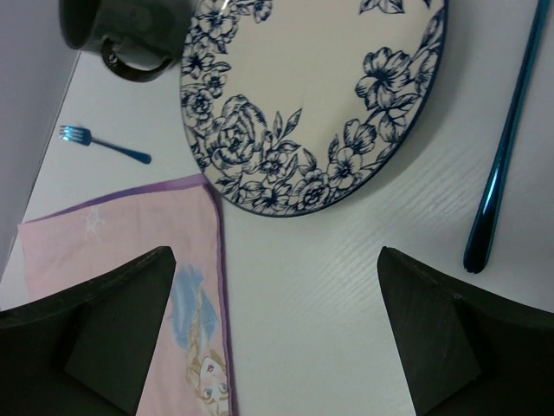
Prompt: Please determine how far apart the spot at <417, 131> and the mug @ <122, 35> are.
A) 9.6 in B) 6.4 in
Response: A)

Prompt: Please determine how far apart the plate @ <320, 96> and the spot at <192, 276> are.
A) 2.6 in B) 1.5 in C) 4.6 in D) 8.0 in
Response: D)

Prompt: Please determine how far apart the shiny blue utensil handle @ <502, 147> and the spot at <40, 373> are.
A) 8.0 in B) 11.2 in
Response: A)

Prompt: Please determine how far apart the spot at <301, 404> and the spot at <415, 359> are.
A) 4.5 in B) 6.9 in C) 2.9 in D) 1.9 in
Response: B)

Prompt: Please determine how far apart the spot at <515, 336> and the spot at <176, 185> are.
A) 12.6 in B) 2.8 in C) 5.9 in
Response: A)

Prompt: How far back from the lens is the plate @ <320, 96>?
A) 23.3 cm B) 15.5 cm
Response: A)

